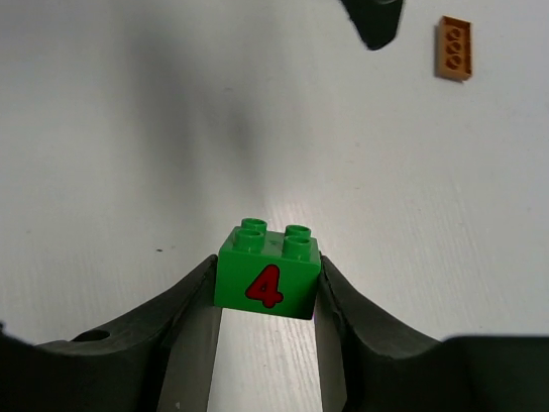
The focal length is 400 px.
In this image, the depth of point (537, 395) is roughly 3.0 cm.
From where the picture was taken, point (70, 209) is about 29.8 cm away.
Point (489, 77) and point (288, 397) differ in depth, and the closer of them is point (288, 397).
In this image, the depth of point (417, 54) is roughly 39.3 cm.
